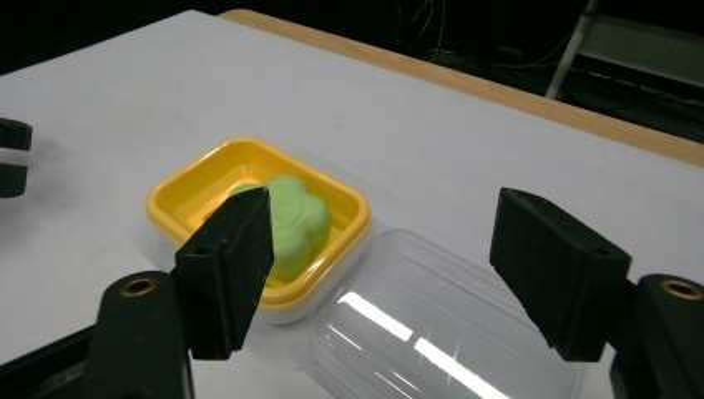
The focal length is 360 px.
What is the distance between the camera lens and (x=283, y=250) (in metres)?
0.19

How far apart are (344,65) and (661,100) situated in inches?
66.83

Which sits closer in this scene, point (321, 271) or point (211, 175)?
point (321, 271)

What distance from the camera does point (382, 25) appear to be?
1.56 metres

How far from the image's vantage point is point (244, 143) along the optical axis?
269 millimetres

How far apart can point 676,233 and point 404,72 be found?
31.1cm

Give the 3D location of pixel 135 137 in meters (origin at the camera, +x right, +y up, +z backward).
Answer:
(-0.201, 0.058, -0.333)

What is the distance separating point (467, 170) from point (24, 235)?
0.33 m

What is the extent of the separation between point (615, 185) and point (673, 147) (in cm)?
10.6

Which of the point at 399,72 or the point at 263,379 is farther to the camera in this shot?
the point at 399,72

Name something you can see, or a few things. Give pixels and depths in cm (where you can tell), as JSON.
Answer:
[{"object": "yellow tray", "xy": [178, 200], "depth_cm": 24.5}, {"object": "clear lid", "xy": [440, 333]}]

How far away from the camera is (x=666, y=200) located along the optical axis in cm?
27.3

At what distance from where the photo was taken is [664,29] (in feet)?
3.99

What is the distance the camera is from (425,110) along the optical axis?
1.172ft

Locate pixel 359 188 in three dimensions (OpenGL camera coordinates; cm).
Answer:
(0.6, 0.8, -28.4)

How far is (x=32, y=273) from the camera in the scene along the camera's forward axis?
0.23 metres

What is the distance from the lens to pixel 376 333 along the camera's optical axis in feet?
0.67

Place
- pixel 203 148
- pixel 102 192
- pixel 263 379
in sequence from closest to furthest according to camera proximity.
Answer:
pixel 263 379, pixel 102 192, pixel 203 148
